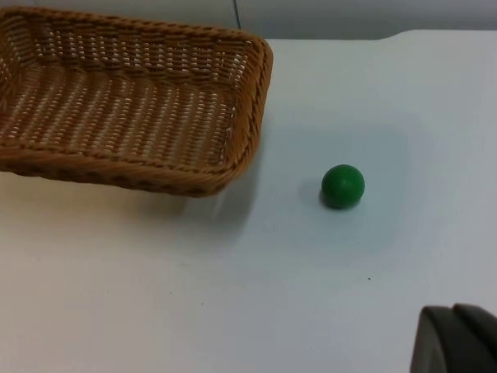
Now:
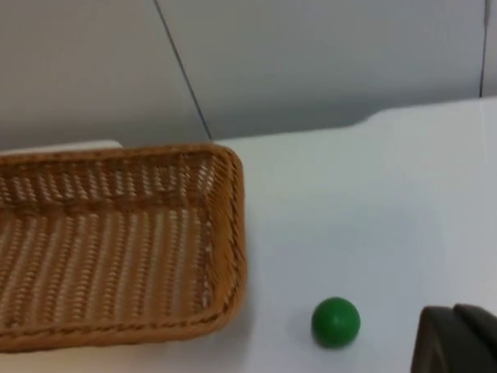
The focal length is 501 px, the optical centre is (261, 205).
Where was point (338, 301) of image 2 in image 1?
[346, 167]
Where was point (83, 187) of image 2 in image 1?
[128, 54]
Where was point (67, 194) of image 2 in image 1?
[113, 58]
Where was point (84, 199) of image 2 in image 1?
[127, 65]
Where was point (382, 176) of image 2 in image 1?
[402, 84]
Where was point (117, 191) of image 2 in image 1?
[157, 64]
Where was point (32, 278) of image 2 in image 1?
[72, 122]
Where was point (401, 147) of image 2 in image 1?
[423, 63]
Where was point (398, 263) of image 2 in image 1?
[405, 152]
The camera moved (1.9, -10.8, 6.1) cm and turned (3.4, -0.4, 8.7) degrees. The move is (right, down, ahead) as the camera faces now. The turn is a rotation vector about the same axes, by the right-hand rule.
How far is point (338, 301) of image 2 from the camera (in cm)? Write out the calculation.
In image 1: (346, 167)
Lens distortion: small
With the camera's turn undone = (346, 167) rotated by (-3.4, 0.4, -8.7) degrees = (345, 184)
Shift in y = 184 - 301 = -117 px
Pixels from centre = 184 - 205 = -21 px
Depth = (focal length * move down - pixels from centre * move ahead) / shift = (501 * (-10.8) - (-21) * 6.1) / (-117) = (-5410.8 - (-128.1)) / (-117) = -5282.7 / (-117) = 45.2 cm
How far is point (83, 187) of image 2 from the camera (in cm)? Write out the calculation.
In image 1: (128, 54)
Lens distortion: small
With the camera's turn undone = (128, 54) rotated by (-3.4, 0.4, -8.7) degrees = (115, 107)
Shift in y = 107 - 187 = -80 px
Pixels from centre = 107 - 205 = -98 px
Depth = (focal length * move down - pixels from centre * move ahead) / shift = (501 * (-10.8) - (-98) * 6.1) / (-80) = (-5410.8 - (-597.8)) / (-80) = -4813 / (-80) = 60.2 cm
